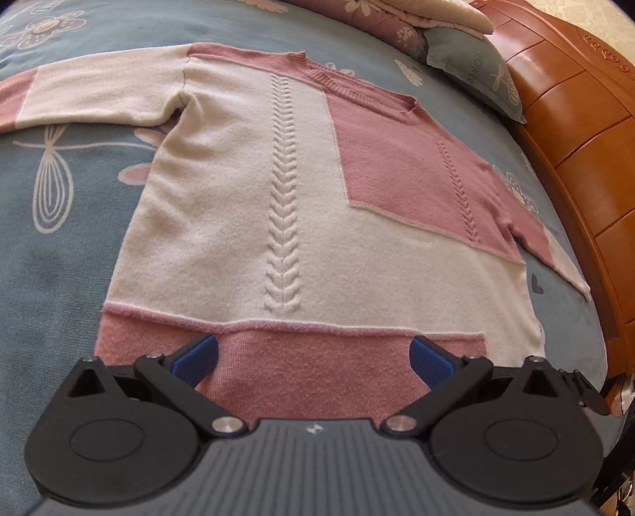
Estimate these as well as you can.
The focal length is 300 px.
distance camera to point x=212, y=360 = 13.1 cm
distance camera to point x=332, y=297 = 18.7 cm
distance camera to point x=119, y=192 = 16.0 cm
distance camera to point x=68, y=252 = 12.9 cm
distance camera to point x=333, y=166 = 25.3 cm
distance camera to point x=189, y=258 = 16.0 cm
